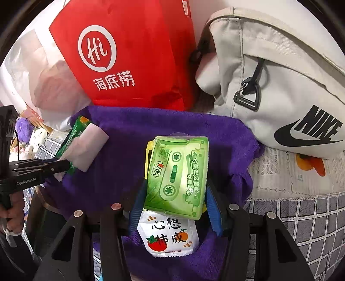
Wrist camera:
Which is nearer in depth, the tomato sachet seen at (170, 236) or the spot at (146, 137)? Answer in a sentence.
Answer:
When the tomato sachet seen at (170, 236) and the spot at (146, 137) are compared by distance to the camera, the closer is the tomato sachet seen at (170, 236).
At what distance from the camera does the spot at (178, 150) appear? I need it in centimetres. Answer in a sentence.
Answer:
The distance from the camera to the spot at (178, 150) is 11.9 centimetres.
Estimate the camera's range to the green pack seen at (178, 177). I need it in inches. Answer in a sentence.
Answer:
From the lens, the green pack seen at (178, 177) is about 4.1 inches away.
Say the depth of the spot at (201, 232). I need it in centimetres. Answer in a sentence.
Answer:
In this image, the depth of the spot at (201, 232) is roughly 11.7 centimetres.
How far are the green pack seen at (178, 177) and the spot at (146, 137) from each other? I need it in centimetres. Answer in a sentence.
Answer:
The spot at (146, 137) lies at a distance from the green pack seen at (178, 177) of about 12.3 centimetres.
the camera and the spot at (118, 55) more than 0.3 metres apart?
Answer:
no
